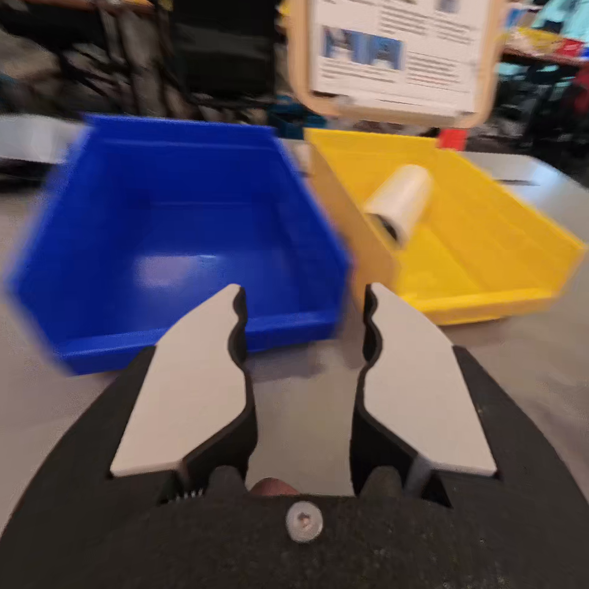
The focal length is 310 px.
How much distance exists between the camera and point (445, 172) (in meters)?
0.454

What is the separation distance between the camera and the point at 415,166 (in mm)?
452

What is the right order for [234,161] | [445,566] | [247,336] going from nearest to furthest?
[445,566] → [247,336] → [234,161]

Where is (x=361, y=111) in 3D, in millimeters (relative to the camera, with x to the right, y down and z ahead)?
(99, -264, 454)

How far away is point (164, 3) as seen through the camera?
1.379 m

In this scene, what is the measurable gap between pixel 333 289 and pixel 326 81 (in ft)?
1.122

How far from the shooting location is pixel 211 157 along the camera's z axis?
41.5cm

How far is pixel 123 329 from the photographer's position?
0.285m

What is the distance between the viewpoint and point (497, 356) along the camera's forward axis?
309 mm

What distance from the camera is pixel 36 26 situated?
200.7 centimetres

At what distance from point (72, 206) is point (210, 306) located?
23.4 cm

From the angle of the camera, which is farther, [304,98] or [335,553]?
[304,98]

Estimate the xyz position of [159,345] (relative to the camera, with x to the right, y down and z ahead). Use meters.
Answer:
(-0.040, 0.015, 0.092)

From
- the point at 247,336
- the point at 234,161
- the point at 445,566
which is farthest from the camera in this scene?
the point at 234,161

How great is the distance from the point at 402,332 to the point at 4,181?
1.800 ft

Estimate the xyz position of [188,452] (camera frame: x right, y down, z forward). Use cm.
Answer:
(-2.1, 3.3, 6.2)

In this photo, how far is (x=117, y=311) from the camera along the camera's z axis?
11.75 inches

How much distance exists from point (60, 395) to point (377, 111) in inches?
19.75

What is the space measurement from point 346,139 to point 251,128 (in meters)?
0.132

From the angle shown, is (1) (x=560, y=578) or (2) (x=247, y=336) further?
(2) (x=247, y=336)

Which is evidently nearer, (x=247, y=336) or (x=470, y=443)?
(x=470, y=443)

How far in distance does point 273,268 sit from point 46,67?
388.3 centimetres

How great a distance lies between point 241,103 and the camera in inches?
64.17
